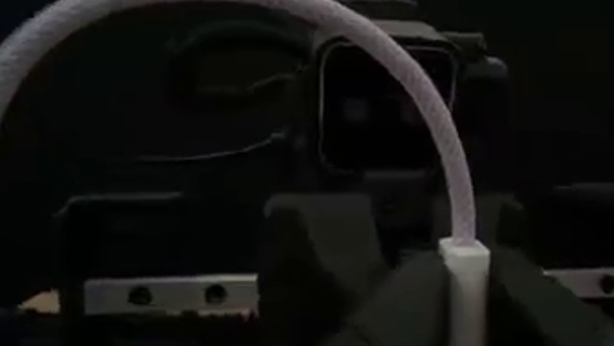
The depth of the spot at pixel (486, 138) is 195 mm.
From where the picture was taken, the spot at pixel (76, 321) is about 177 mm away.
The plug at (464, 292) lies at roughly 95 mm from the camera.
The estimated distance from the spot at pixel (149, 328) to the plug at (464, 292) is 114 mm.
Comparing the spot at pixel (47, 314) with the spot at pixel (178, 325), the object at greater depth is the spot at pixel (47, 314).
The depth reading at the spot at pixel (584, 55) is 988 mm.
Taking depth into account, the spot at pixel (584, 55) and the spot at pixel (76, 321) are 1018 mm apart.
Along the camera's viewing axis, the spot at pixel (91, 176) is 1142 mm out.
